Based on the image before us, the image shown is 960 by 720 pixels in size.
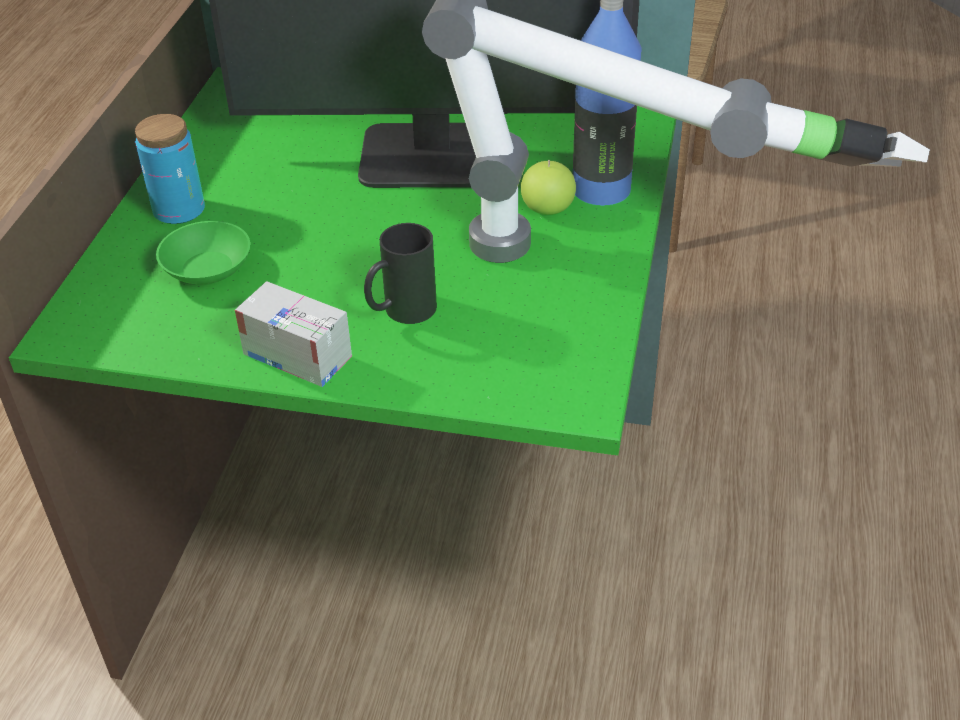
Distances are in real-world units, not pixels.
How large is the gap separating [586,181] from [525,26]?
349 millimetres

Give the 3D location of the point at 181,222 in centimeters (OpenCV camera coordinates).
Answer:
(-43.5, -20.1, 180.9)

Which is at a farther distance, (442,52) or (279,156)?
(279,156)

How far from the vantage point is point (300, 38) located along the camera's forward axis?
179.5 cm

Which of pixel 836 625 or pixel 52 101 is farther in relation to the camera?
pixel 52 101

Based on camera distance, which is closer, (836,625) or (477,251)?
(477,251)

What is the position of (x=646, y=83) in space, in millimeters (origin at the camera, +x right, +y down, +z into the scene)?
(199, -330, 1482)

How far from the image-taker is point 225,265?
1736mm

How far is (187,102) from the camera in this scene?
6.802 ft

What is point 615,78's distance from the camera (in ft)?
4.883

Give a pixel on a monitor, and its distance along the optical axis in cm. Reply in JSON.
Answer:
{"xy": [382, 75], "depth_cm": 183.3}

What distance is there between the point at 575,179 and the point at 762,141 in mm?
417

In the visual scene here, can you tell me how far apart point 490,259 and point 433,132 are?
0.291m

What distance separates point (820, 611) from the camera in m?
2.179

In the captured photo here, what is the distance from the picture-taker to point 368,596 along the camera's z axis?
87.48 inches

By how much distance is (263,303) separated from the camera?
5.120ft

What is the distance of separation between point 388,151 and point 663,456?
895 mm

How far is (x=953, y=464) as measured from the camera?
7.962 feet

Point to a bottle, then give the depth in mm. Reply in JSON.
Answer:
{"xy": [605, 118], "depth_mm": 1730}
